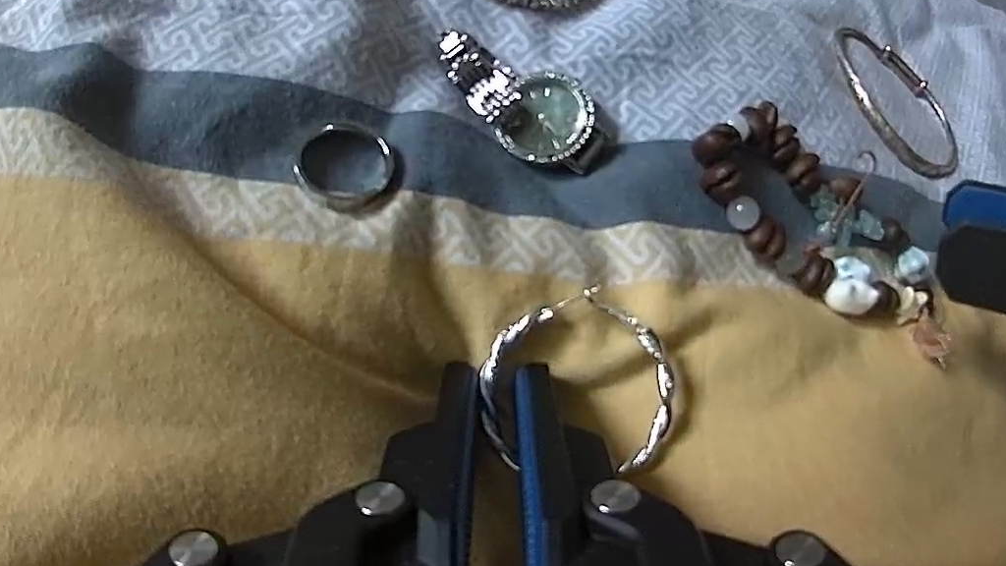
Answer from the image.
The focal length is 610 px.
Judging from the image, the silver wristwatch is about 4.1 cm long.
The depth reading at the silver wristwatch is 13.9 cm.
